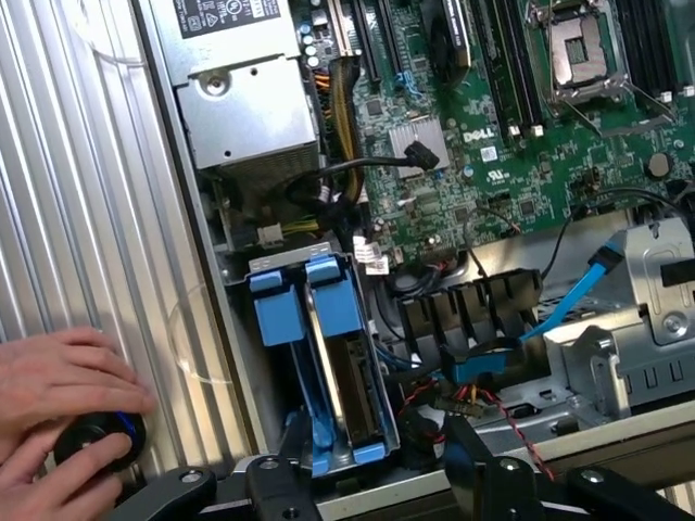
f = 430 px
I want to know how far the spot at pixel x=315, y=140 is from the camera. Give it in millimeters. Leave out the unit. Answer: 218
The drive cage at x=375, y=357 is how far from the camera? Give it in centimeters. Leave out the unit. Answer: 24.2
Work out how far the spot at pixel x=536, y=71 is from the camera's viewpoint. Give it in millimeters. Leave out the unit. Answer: 366
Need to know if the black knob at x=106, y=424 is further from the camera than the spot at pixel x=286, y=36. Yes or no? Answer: yes
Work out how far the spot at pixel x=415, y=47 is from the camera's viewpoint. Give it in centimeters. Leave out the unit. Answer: 36.3
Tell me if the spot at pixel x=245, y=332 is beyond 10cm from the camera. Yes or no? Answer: yes
